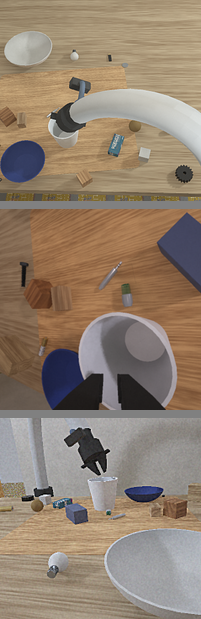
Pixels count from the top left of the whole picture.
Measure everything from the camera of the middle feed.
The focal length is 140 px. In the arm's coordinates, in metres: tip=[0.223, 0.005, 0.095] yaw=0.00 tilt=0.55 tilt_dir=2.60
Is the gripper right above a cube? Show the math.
Cube: at (39, 294)
Going straight down, the gripper lands at: (143, 343)
Error right in the picture ≈ -0.182 m
Error up in the picture ≈ 0.073 m
Picture right, in the arm's axes = (cos(yaw), sin(yaw)) = (cos(0.00), sin(0.00)) = (1.000, 0.000)
Picture up, in the arm's axes = (-sin(yaw), cos(yaw)) = (0.000, 1.000)
Move = error right * picture right + error up * picture up = -0.182 * (1.000, 0.000) + 0.073 * (0.000, 1.000) = (-0.182, 0.073) m
Goal = tip + move = (0.223, 0.005) + (-0.182, 0.073) = (0.041, 0.078) m
Length of the move = sqrt((-0.182)^2 + 0.073^2) = 0.196 m
Lined up (within 0.02 m)? 0.196 >= 0.02, so no
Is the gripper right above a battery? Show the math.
Battery: at (43, 346)
Going straight down, the gripper lands at: (143, 343)
Error right in the picture ≈ -0.217 m
Error up in the picture ≈ -0.037 m
Picture right, in the arm's axes = (cos(yaw), sin(yaw)) = (cos(0.00), sin(0.00)) = (1.000, 0.000)
Picture up, in the arm's axes = (-sin(yaw), cos(yaw)) = (0.000, 1.000)
Move = error right * picture right + error up * picture up = -0.217 * (1.000, 0.000) + (-0.037) * (0.000, 1.000) = (-0.217, -0.037) m
Goal = tip + move = (0.223, 0.005) + (-0.217, -0.037) = (0.006, -0.032) m
Length of the move = sqrt((-0.217)^2 + (-0.037)^2) = 0.220 m
Lined up (within 0.02 m)? 0.220 >= 0.02, so no
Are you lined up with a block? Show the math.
Block: at (199, 253)
Going straight down, the gripper lands at: (143, 343)
Error right in the picture ≈ 0.059 m
Error up in the picture ≈ 0.106 m
Picture right, in the arm's axes = (cos(yaw), sin(yaw)) = (cos(0.00), sin(0.00)) = (1.000, 0.000)
Picture up, in the arm's axes = (-sin(yaw), cos(yaw)) = (0.000, 1.000)
Move = error right * picture right + error up * picture up = 0.059 * (1.000, 0.000) + 0.106 * (0.000, 1.000) = (0.059, 0.106) m
Goal = tip + move = (0.223, 0.005) + (0.059, 0.106) = (0.282, 0.111) m
Length of the move = sqrt(0.059^2 + 0.106^2) = 0.121 m
Lined up (within 0.02 m)? 0.121 >= 0.02, so no
